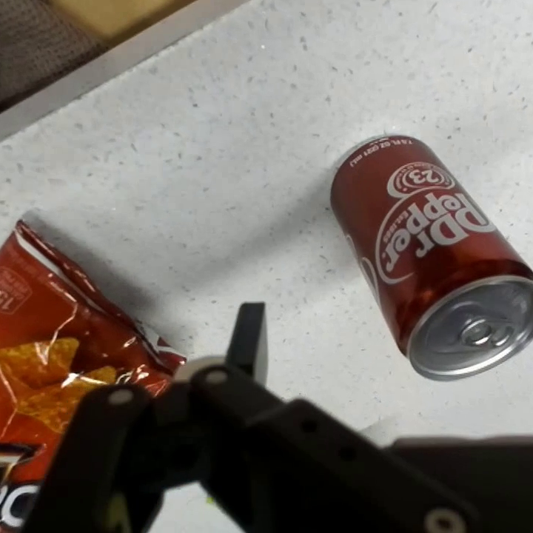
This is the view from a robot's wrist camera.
Operator: Sorting detections by x descending, would the can at (x=451, y=280) come after or before an object sitting exactly at the image centre?
Robot: before
Operator: If the gripper is at the image centre, which way, left or right, must it move in the image to reach the can at (x=451, y=280)?
Robot: right
